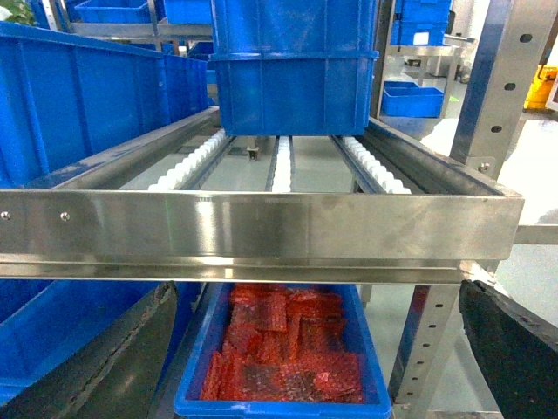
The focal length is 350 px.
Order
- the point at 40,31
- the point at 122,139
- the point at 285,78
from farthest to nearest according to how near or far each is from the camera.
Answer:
the point at 285,78
the point at 122,139
the point at 40,31

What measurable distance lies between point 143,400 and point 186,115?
95.9 centimetres

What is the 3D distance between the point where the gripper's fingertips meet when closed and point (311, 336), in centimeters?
78.1

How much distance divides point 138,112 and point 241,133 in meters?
0.218

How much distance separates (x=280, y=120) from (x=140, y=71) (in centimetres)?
29.5

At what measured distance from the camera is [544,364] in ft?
0.234

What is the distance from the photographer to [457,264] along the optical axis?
35.0 centimetres

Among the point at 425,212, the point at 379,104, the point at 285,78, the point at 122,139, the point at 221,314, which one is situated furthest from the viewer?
the point at 379,104

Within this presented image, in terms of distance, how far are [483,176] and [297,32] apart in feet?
1.619

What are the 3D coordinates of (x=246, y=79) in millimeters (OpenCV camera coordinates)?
(-83, -290, 737)

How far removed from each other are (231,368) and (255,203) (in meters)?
0.485

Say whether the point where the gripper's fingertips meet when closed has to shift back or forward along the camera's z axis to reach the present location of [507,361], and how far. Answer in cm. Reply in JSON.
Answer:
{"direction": "back", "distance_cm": 2.0}

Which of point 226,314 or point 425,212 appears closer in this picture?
point 425,212

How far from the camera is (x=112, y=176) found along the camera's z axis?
1.442 ft

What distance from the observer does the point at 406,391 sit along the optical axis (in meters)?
0.688

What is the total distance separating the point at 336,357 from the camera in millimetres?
734

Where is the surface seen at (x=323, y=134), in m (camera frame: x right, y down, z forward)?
(0.085, -0.182, 0.775)

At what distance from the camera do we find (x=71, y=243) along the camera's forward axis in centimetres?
34.5

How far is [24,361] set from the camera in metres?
0.767

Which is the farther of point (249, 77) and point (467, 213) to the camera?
point (249, 77)

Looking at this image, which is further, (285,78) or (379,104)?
(379,104)

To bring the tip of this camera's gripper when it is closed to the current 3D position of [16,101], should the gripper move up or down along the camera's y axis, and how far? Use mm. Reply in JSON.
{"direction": "up", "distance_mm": 144}

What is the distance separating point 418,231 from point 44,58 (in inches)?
17.77

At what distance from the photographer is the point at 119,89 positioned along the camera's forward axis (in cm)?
59.4

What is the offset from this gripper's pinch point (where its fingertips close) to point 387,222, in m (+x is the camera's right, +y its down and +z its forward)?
(0.086, -0.018, 0.227)

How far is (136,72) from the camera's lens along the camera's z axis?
2.162 ft

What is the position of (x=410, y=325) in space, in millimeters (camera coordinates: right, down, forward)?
(227, 197, 638)
